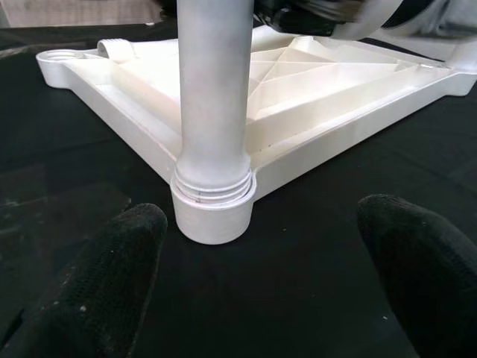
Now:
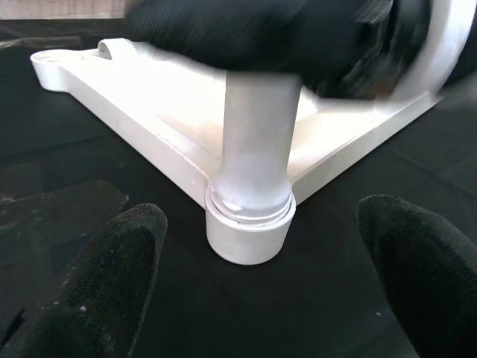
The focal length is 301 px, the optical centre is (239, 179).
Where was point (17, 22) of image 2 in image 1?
[26, 29]
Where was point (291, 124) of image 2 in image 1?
moved
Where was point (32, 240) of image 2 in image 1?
[34, 243]
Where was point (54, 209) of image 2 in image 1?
[56, 213]
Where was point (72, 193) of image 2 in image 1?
[75, 196]
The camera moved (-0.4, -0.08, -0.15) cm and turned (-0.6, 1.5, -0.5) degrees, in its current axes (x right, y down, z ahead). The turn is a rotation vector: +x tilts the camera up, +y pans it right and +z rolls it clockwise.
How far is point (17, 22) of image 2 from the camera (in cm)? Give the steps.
In image 1: (26, 29)
Lens distortion: small
Corrected for the turn = (26, 29) rotated by (0.6, -1.5, 0.5) degrees = (14, 20)
Disparity in x = 14 - 17 = -3 px, too small to triangulate
Estimated depth ≈ 57.0 cm
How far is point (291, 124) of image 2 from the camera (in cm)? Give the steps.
In image 1: it moved, so can't triangulate
Estimated depth ≈ 13.0 cm
